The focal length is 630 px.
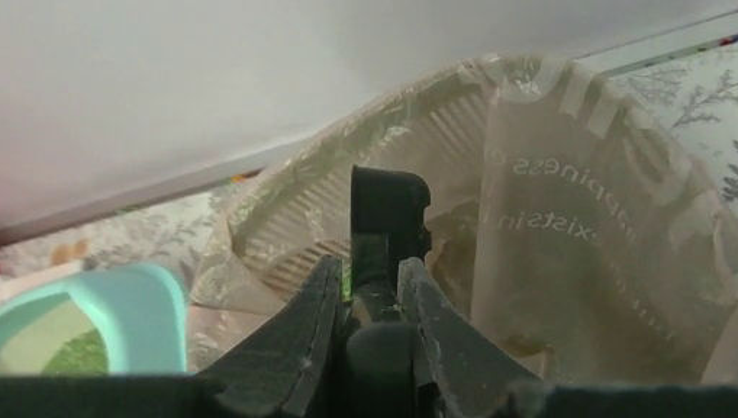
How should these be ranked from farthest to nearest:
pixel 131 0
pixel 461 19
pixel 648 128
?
1. pixel 461 19
2. pixel 131 0
3. pixel 648 128

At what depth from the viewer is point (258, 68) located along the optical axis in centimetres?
60.6

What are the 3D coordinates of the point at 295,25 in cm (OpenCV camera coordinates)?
(-6.5, -16.1, 54.8)

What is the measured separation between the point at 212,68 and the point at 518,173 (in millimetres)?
385

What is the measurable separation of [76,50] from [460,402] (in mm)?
585

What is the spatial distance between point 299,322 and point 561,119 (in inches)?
8.35

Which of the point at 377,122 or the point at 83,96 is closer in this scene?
the point at 377,122

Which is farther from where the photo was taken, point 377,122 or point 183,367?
point 183,367

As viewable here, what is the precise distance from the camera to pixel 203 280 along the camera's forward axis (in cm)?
33.1

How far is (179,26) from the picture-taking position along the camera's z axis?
1.772 feet

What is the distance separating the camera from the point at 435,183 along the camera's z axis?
0.35 meters

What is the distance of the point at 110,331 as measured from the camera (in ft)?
1.82

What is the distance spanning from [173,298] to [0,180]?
1.184 feet

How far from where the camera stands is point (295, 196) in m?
0.34

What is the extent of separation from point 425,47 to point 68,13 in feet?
1.02

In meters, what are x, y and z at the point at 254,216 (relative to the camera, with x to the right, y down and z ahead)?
(-0.061, 0.004, 0.335)

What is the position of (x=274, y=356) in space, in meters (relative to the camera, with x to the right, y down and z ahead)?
(-0.014, 0.021, 0.091)

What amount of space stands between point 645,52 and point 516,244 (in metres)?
0.33

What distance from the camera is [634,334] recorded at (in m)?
0.32

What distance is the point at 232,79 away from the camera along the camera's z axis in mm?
622

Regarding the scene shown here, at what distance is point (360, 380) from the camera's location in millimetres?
102

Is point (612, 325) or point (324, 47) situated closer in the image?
point (612, 325)

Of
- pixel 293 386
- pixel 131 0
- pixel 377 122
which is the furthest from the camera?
pixel 131 0
